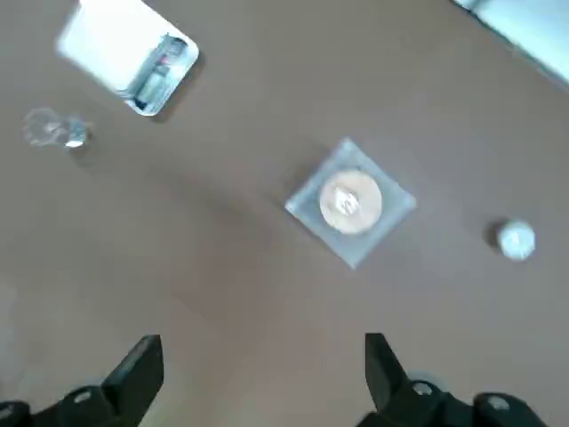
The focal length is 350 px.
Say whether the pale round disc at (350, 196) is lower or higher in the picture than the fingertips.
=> higher
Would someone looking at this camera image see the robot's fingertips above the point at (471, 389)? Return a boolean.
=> true
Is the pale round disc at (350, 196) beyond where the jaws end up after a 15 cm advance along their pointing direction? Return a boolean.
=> true
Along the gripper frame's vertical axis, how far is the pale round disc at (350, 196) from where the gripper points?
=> 4.4 cm up
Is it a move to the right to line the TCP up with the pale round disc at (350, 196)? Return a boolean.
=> true
